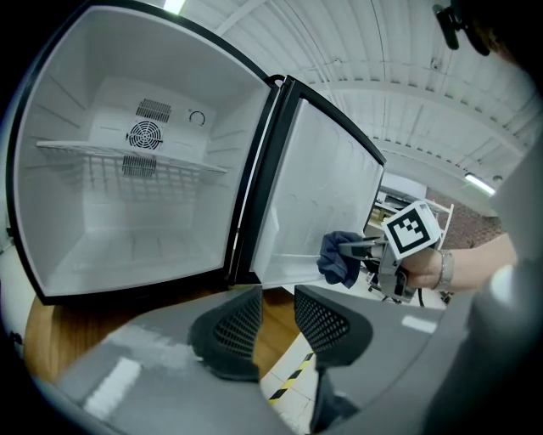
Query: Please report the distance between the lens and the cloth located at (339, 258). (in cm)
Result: Around 27.0 cm.
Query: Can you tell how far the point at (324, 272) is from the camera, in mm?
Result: The point at (324, 272) sits about 280 mm away.
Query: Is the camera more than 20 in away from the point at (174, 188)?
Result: No.
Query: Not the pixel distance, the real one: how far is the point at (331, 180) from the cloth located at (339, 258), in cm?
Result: Somewhere around 18.6 cm.
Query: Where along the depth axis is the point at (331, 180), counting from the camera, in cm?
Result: Roughly 29.0 cm from the viewpoint.
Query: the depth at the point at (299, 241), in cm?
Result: Around 31.0 cm.
